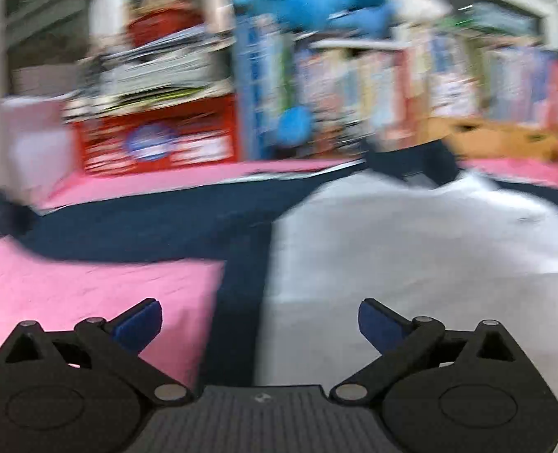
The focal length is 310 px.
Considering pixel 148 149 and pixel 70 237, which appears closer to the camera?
pixel 70 237

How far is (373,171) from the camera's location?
425 mm

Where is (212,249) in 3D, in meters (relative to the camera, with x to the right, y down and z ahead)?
(-0.060, 0.021, 0.270)

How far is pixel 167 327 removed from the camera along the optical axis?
0.188m

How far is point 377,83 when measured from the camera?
0.569 metres

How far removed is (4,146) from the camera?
0.343 m

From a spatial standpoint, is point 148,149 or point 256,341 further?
point 148,149

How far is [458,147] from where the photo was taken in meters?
0.568

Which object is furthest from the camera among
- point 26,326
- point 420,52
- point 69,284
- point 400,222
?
point 420,52

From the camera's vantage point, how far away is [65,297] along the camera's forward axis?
21.3 centimetres

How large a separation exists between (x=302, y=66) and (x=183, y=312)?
0.522m

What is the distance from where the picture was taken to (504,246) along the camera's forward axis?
0.780 ft

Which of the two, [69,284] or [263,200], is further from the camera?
[263,200]

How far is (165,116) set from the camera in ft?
1.754

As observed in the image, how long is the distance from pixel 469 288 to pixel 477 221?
13.5 cm

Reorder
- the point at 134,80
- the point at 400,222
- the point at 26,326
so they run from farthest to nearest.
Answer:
the point at 134,80 > the point at 400,222 > the point at 26,326

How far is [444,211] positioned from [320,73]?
39.0 cm

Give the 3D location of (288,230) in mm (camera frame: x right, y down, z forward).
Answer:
(9, 4, 286)

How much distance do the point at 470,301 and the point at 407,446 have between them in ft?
0.579

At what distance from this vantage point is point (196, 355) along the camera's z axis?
166 mm

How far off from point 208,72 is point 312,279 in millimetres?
407

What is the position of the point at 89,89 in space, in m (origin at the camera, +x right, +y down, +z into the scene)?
(-0.393, -0.291, 0.507)

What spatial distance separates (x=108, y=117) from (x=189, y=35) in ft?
0.742
